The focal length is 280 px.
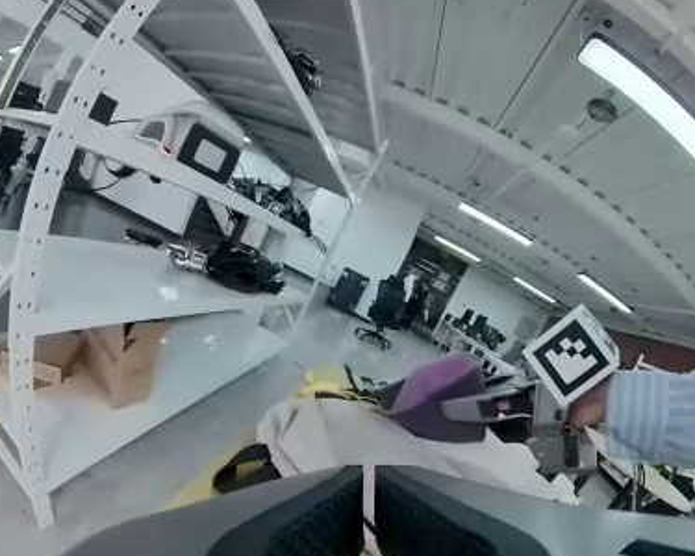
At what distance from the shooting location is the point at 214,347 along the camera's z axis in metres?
1.639

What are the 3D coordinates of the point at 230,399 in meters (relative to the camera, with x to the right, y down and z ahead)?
(-0.690, 0.683, 1.470)

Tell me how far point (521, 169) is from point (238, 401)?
11.010ft

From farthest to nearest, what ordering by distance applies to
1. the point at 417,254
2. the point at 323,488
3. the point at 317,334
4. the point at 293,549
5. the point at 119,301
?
1. the point at 417,254
2. the point at 317,334
3. the point at 119,301
4. the point at 323,488
5. the point at 293,549

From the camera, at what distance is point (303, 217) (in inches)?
79.75

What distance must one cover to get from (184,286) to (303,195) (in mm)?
1529

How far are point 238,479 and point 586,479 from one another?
91.03 inches

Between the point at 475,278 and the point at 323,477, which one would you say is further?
the point at 475,278

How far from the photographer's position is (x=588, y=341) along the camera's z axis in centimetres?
19.5

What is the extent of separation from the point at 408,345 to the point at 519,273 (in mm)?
2443

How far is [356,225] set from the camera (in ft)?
18.739

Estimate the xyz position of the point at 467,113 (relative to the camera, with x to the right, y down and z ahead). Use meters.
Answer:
(1.206, -1.746, 2.663)

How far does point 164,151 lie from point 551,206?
408.0cm

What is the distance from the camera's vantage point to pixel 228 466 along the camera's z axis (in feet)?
0.802

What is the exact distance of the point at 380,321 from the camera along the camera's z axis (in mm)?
4608

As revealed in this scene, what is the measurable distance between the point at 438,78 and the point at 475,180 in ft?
5.976

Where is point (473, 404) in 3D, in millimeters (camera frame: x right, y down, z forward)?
(135, 132, 261)

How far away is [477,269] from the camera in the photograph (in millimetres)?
4921

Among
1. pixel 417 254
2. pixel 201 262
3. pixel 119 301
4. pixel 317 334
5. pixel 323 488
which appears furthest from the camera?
pixel 417 254

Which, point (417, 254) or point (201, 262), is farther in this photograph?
point (417, 254)

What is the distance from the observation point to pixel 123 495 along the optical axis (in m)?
0.632

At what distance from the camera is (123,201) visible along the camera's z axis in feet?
12.496

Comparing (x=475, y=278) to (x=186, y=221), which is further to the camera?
(x=475, y=278)
